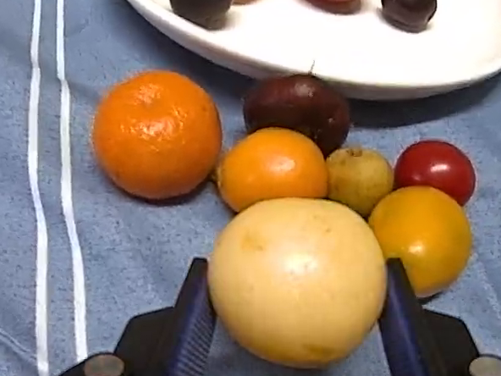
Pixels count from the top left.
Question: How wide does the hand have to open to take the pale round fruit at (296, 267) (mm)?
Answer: Around 37 millimeters

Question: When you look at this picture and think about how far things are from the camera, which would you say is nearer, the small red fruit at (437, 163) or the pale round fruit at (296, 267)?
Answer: The pale round fruit

